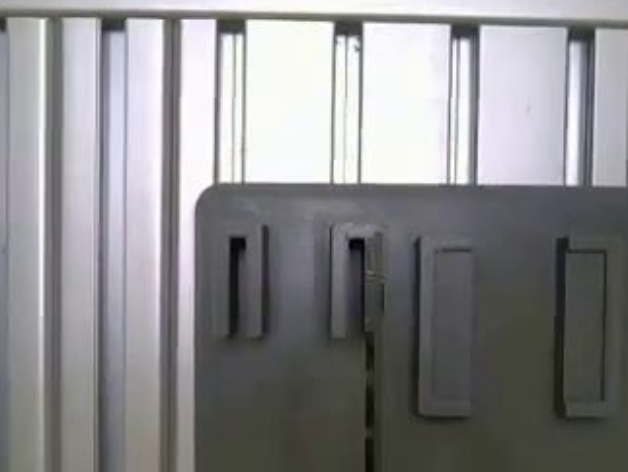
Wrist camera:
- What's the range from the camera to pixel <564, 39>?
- 27.1 centimetres
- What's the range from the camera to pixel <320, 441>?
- 24.9 centimetres
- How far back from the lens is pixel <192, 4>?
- 26.9 centimetres
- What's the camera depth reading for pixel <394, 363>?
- 25.1 centimetres
